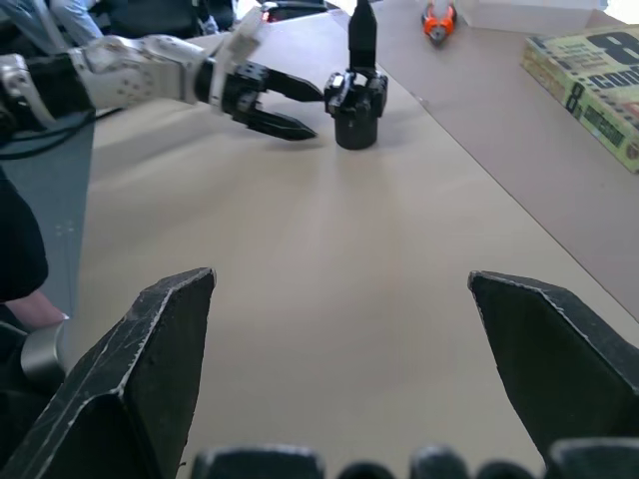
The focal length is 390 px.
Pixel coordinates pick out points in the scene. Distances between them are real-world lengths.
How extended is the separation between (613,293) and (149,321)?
12.37 inches

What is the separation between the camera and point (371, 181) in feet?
1.235

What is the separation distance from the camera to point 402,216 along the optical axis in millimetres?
342

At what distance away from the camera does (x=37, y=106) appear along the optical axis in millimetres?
359

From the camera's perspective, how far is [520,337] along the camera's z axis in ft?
0.267

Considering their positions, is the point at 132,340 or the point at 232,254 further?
the point at 232,254

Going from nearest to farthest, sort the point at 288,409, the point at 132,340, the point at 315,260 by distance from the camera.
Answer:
the point at 132,340 < the point at 288,409 < the point at 315,260

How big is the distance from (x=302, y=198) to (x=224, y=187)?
0.083m

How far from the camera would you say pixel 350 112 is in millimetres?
378

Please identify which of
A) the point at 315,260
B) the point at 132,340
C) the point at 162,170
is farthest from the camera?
the point at 162,170

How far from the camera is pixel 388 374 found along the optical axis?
0.815ft

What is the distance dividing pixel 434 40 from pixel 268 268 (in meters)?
0.450

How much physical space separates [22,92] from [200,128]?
0.558ft

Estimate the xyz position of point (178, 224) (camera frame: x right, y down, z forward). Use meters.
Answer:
(-0.133, -0.013, 0.360)

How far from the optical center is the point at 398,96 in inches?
18.50

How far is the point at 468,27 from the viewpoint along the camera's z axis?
23.03 inches

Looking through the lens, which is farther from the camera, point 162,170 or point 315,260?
point 162,170

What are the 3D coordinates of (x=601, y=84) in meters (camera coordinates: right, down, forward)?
(0.292, -0.160, 0.396)

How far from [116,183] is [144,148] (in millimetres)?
60

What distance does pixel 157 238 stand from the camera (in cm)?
35.1

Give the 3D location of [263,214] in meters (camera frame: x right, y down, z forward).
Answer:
(-0.053, -0.022, 0.359)

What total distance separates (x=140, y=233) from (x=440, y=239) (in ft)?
0.883

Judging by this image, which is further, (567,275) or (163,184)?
(163,184)
